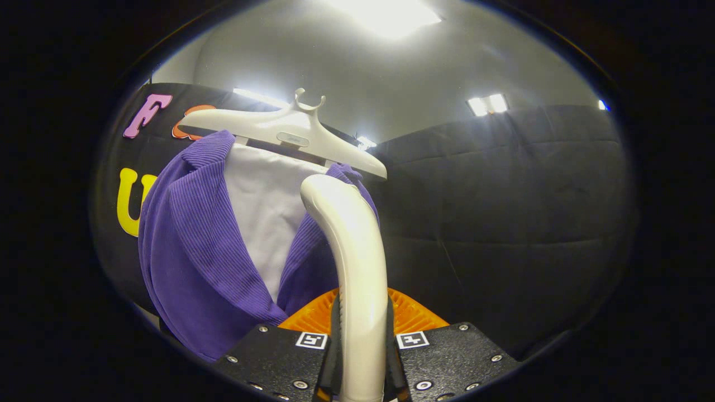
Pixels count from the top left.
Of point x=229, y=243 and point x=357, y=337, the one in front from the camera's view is point x=357, y=337.
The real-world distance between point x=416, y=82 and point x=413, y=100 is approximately thirty-three centimetres.
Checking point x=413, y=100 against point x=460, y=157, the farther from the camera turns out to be point x=413, y=100.
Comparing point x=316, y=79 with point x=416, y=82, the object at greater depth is point x=316, y=79.
